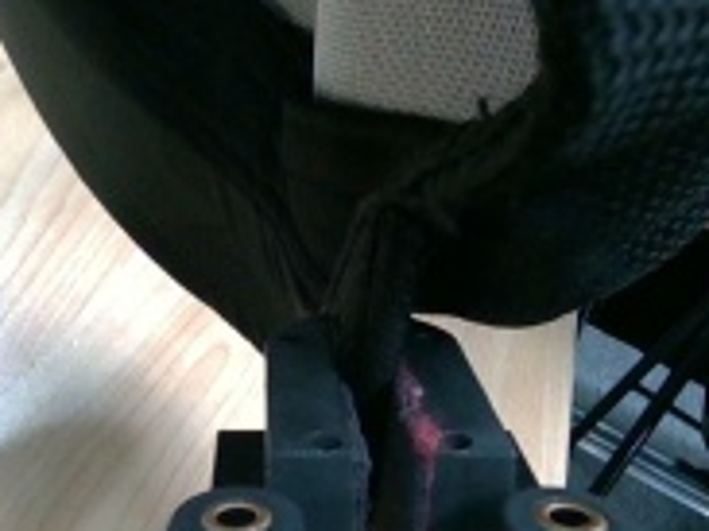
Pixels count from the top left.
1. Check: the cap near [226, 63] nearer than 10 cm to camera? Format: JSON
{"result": false}
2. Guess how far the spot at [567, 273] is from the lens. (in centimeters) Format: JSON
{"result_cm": 10.0}
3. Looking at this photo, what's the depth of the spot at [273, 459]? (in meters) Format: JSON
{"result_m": 0.080}
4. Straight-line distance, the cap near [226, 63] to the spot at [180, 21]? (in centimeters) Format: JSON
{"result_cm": 1.1}
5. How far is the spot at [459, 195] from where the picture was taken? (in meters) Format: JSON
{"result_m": 0.087}
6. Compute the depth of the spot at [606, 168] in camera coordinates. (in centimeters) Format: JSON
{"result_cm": 8.7}
